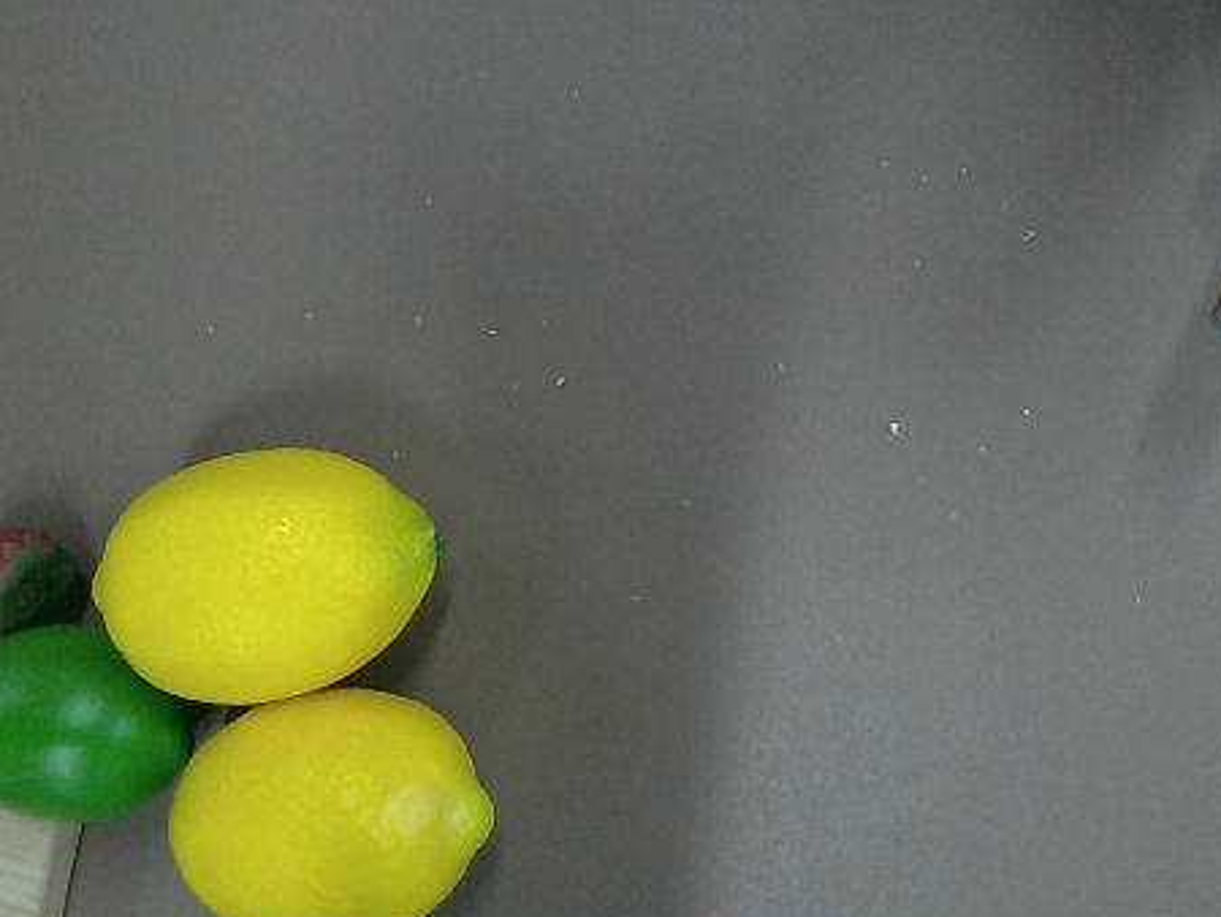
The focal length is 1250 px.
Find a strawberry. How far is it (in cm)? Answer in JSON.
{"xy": [17, 581], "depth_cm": 35.6}
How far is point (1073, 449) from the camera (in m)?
0.352
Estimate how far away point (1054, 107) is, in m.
0.349
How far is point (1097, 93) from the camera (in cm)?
34.8
